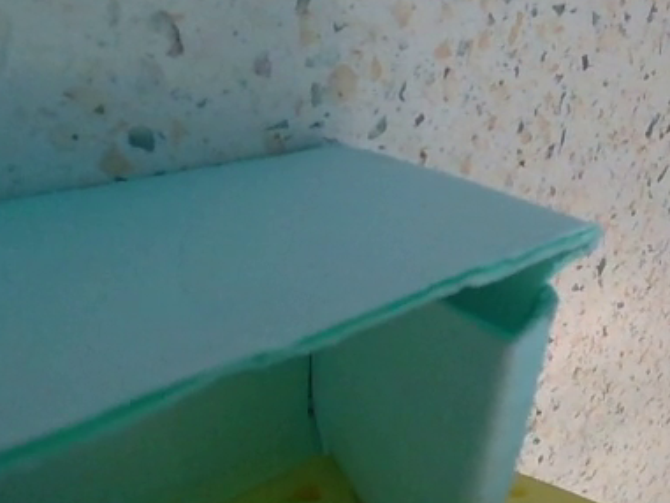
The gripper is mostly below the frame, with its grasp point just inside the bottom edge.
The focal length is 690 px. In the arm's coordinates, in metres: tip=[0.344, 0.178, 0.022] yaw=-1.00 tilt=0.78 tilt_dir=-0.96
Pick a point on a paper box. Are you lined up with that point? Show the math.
Paper box: at (146, 284)
Going straight down, the gripper lands at: (331, 438)
Gap right in the image: about -0.032 m
Gap up in the image: about 0.047 m
Image right, in the arm's axes = (cos(yaw), sin(yaw)) = (cos(-1.00), sin(-1.00)) = (0.540, -0.841)
Image up, in the arm's axes = (-sin(yaw), cos(yaw)) = (0.841, 0.540)
Move = gap right * image right + gap up * image up = -0.032 * (0.540, -0.841) + 0.047 * (0.841, 0.540) = (0.022, 0.052) m
New position = tip + move = (0.344, 0.178) + (0.022, 0.052) = (0.366, 0.230) m
Length of the move = sqrt(0.022^2 + 0.052^2) = 0.056 m
Lined up (within 0.02 m)? 0.056 >= 0.02, so no
